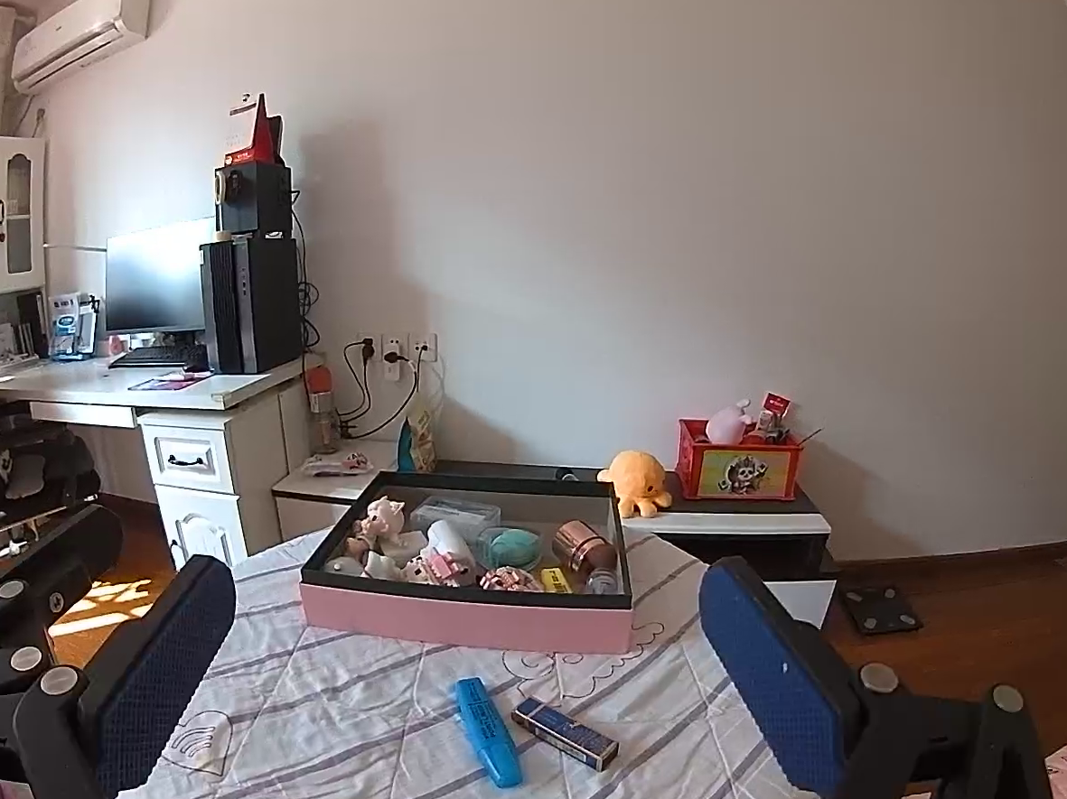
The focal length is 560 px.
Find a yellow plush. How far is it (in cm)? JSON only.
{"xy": [637, 481], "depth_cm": 132.4}
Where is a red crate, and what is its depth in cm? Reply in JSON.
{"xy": [740, 467], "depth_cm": 133.9}
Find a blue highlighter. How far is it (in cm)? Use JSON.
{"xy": [488, 730], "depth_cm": 32.9}
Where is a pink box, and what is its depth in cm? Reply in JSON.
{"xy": [463, 620], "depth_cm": 43.1}
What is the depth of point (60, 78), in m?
1.707
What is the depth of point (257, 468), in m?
1.379
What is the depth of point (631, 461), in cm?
134.1
